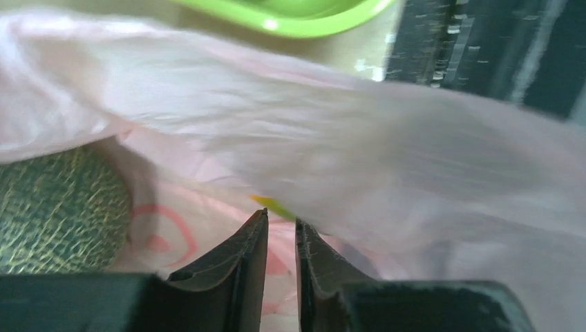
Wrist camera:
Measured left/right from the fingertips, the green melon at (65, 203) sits 13.2 cm left.
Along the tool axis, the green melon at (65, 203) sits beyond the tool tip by 2.2 cm.
